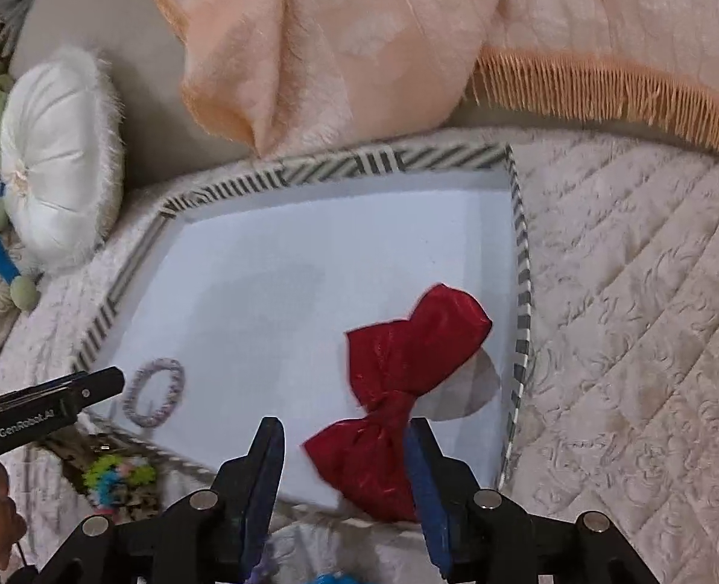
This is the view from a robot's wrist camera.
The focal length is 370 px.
What's the z-distance of pixel (x=175, y=306) from the camera? I need it in meters. A rough figure will do.
0.29

What's the depth to pixel (x=188, y=457)? I need it in meters. A rough figure will do.
0.20

How far is pixel (x=639, y=440) from me, looking through this camera? I need it in meters. A rough figure will do.
0.13

Depth-wise, which is further back, pixel (x=610, y=449) or pixel (x=340, y=259)?
pixel (x=340, y=259)

Find the depth of pixel (x=403, y=465). I need it in meters. A rough figure will do.
0.13

How far away does pixel (x=364, y=309) sit from the point where this was shot? I need it in meters. A rough figure will do.
0.22

